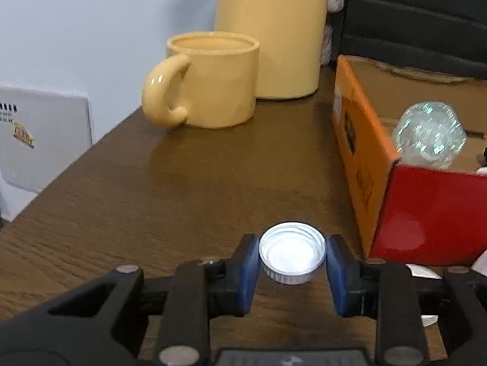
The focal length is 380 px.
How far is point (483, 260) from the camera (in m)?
0.168
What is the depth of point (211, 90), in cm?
34.5
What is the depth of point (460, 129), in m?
0.292
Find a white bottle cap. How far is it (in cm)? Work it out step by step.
Location: (292, 252)
Edge pixels: (292, 221), (292, 285)
Apparent size = 285 − 221 = 64 px
Physical size ≈ 2.5 cm
Distance = focal length × physical size ÷ apparent size = 380 × 2.5 ÷ 64 = 14.8 cm
